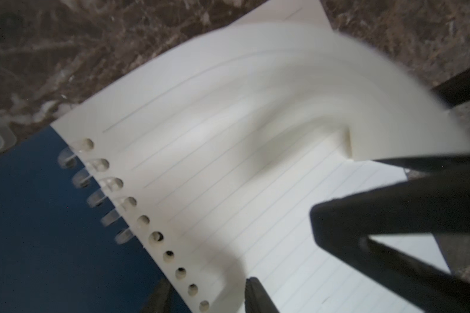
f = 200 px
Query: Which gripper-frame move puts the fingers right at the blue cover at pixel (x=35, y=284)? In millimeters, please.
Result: Measured from the fingertips in the gripper frame, the blue cover lies 73 mm to the left, 12 mm up and 7 mm back.
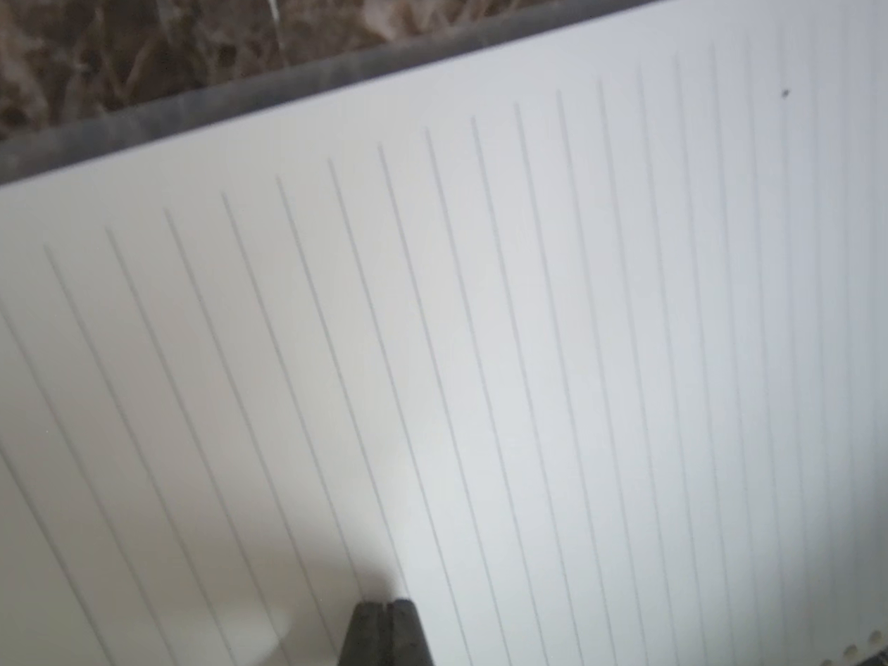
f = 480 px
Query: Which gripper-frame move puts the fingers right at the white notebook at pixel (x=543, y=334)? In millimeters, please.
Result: Measured from the fingertips in the gripper frame, the white notebook at pixel (x=543, y=334) lies 32 mm to the right, 50 mm up and 23 mm forward.
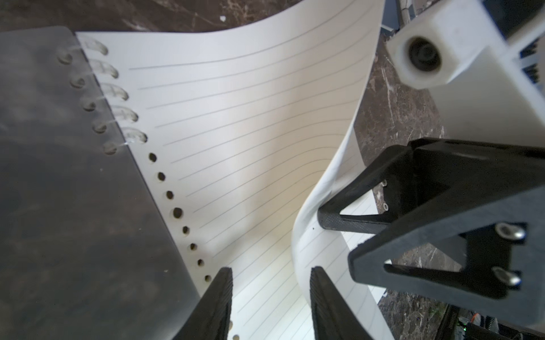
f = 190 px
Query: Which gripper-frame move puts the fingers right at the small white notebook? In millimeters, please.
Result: Measured from the fingertips in the gripper frame, the small white notebook lies 19 mm to the left, 68 mm up and 69 mm forward.
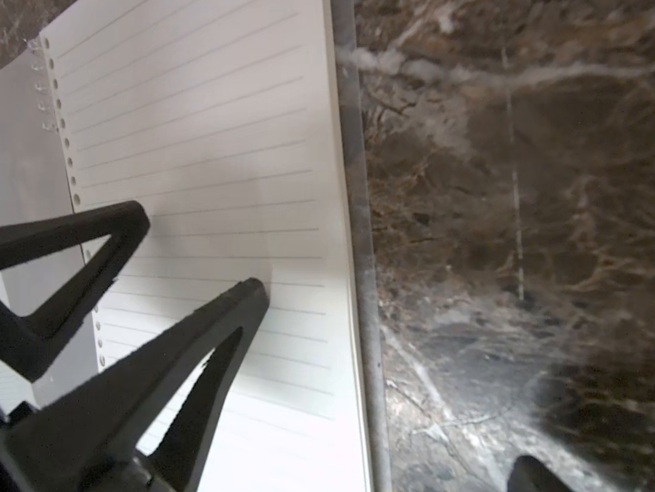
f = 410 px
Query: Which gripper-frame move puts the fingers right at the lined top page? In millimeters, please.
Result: Measured from the fingertips in the gripper frame, the lined top page lies 54 mm to the left, 80 mm up and 114 mm forward.
